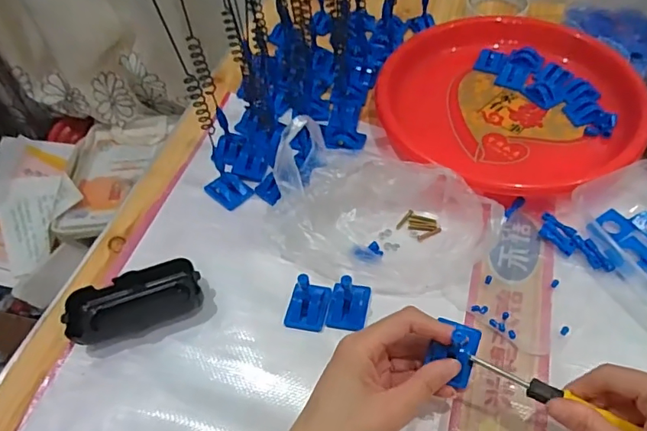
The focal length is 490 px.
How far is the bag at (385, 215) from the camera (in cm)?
44.9
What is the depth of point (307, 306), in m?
0.42
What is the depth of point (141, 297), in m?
0.42
